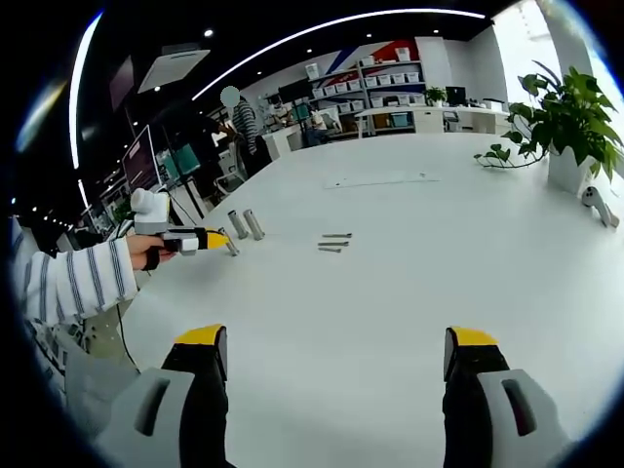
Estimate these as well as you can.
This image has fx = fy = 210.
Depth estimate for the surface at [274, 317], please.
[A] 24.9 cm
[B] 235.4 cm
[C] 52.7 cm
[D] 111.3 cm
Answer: [A] 24.9 cm
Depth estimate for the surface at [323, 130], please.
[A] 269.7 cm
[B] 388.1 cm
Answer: [B] 388.1 cm
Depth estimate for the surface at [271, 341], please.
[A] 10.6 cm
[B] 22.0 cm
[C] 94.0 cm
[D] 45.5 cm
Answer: [B] 22.0 cm
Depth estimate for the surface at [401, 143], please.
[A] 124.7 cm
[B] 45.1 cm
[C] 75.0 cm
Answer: [C] 75.0 cm
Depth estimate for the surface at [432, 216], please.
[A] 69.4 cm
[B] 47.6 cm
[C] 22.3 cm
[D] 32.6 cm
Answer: [D] 32.6 cm
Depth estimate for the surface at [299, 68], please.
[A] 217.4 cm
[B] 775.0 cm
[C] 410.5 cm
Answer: [C] 410.5 cm
